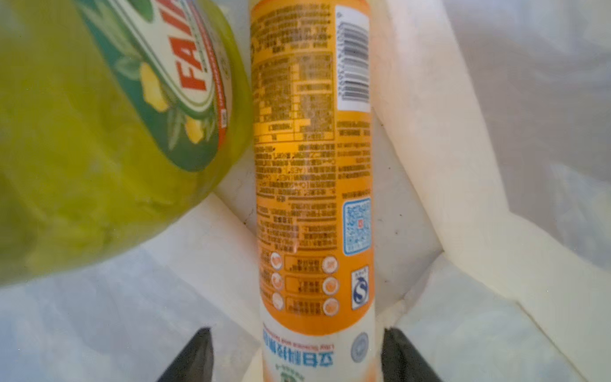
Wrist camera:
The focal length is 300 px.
<question>camera to pixel column 183, row 294 distance pls
I need it in inches. Answer in JSON.</question>
<answer>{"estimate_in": 7.4}</answer>
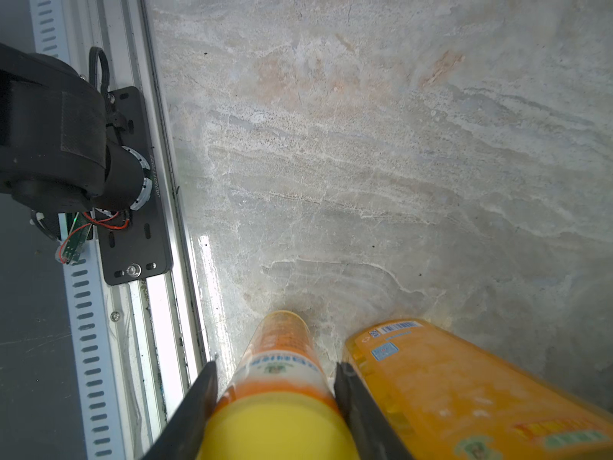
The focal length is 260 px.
<question>camera to pixel column 63, row 246 distance pls
I need it in inches. Answer in JSON.</question>
<answer>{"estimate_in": 9.4}</answer>
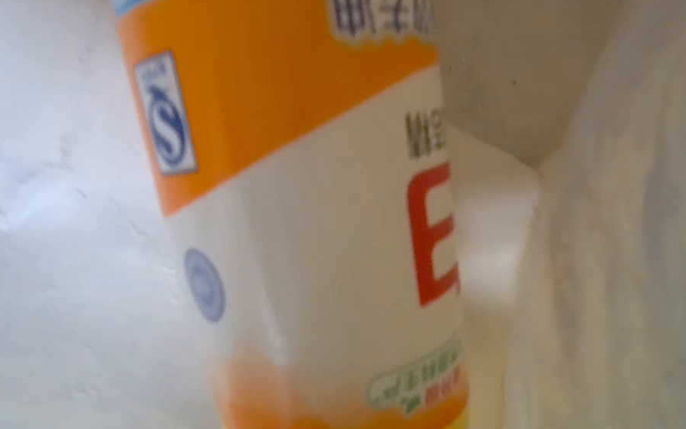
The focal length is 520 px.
<question>camera to pixel column 310, row 109 distance pls
I need it in inches. Answer in JSON.</question>
<answer>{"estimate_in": 2.9}</answer>
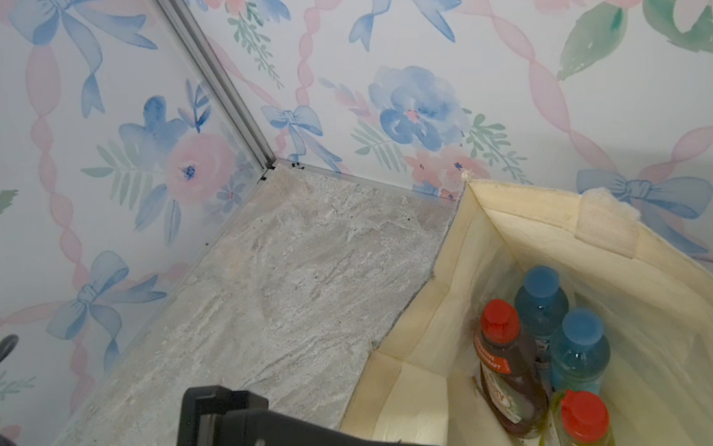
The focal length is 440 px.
<question>camera to pixel column 79, row 123 distance pls
I need it in inches. Answer in JSON.</question>
<answer>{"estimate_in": 26.7}</answer>
